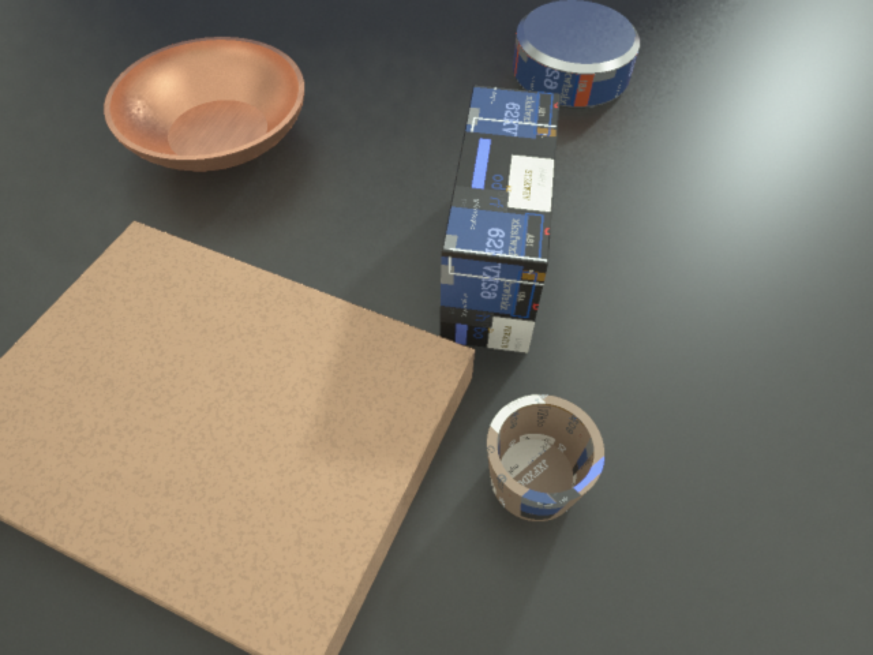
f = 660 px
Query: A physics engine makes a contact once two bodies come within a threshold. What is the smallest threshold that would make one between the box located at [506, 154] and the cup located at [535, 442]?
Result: ~0.04 m
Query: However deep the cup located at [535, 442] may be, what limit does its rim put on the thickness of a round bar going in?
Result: ~0.04 m
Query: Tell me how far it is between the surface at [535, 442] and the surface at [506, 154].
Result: ~0.14 m
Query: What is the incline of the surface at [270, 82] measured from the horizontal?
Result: ~44 deg
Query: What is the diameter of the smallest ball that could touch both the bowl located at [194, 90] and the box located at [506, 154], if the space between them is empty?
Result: ~0.11 m
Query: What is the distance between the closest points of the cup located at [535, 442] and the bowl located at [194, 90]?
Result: ~0.22 m
